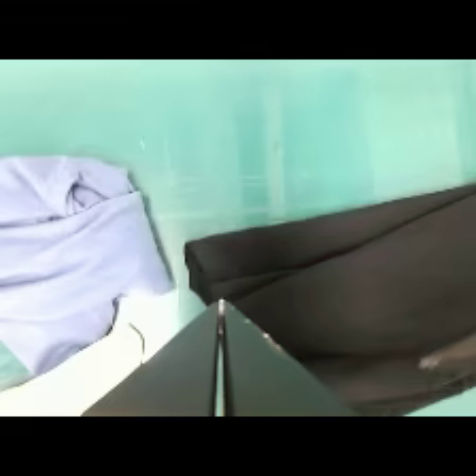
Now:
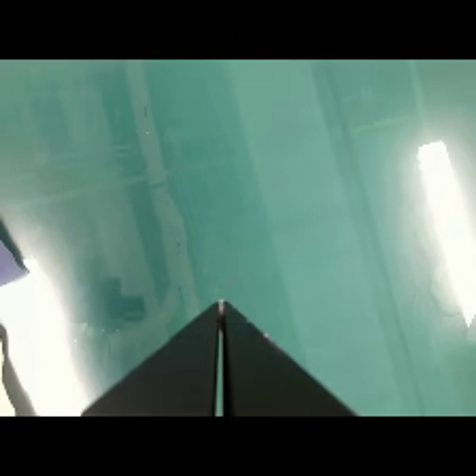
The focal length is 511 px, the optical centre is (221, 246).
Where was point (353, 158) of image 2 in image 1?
out of view
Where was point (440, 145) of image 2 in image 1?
out of view
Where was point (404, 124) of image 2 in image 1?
out of view
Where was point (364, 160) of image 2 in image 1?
out of view
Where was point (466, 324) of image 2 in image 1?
out of view
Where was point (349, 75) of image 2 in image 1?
out of view
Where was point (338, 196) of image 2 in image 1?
out of view
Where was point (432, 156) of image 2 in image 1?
out of view
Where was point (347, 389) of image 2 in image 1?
out of view
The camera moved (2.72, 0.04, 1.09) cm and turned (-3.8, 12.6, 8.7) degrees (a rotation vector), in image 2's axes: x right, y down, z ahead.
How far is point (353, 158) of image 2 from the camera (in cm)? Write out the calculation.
Same point in image 1: out of view, so can't triangulate
Estimated depth ≈ 50.7 cm
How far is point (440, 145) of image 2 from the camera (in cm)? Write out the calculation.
Same point in image 1: out of view, so can't triangulate
Estimated depth ≈ 52.7 cm
